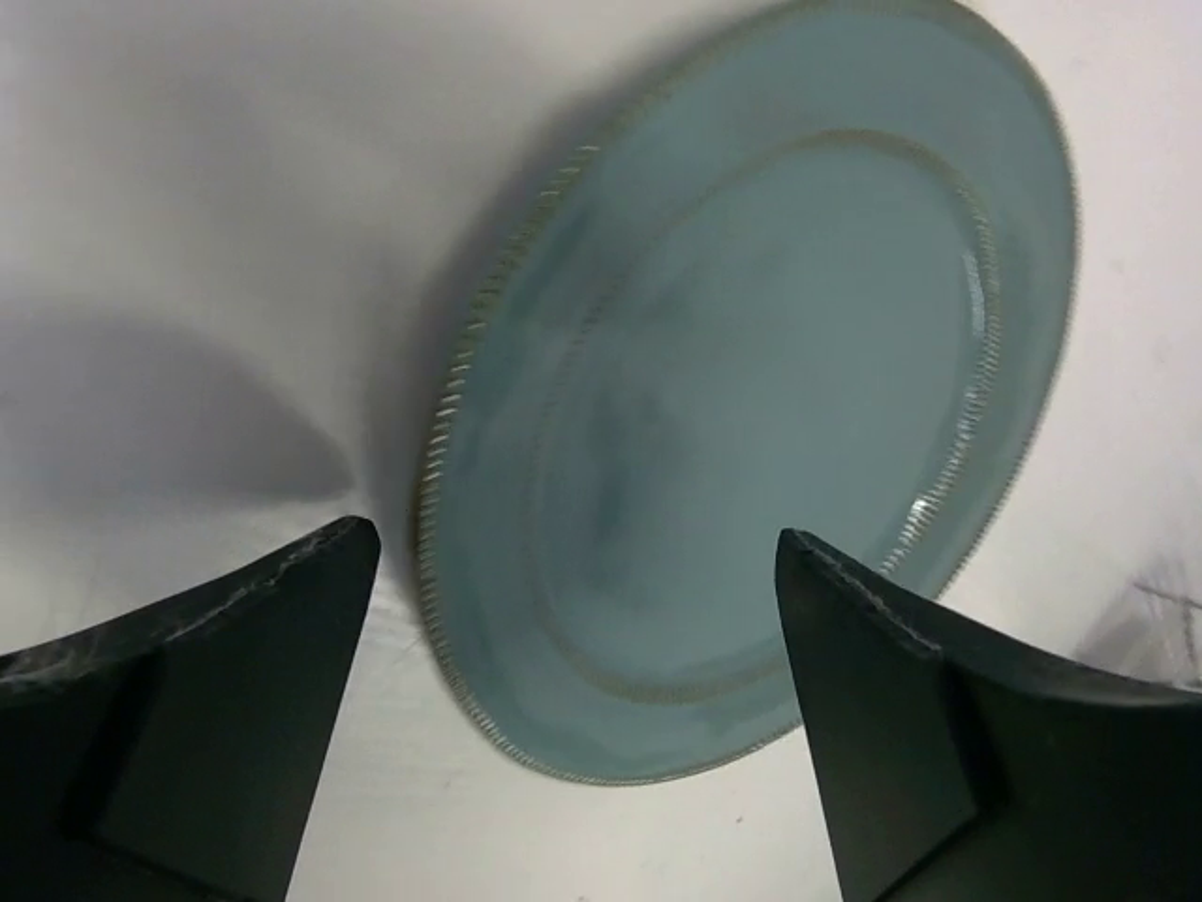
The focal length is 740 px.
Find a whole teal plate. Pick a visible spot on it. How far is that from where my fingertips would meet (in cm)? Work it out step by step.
Where the fingertips would meet: pixel (570, 540), depth ≈ 14.9 cm
Whole teal plate: pixel (774, 311), depth ≈ 19.4 cm
Forward = object depth - fingertip depth = 19.4 - 14.9 = 4.5 cm
Right of the fingertips ≈ 5.2 cm
Down from the fingertips ≈ -5.5 cm
Distance = √(forward² + right² + down²) = √(4.5² + 5.2² + (-5.5)²) = 8.8 cm
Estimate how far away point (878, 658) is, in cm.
9.3
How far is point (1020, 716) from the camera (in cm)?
6.1
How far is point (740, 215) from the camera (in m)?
0.17
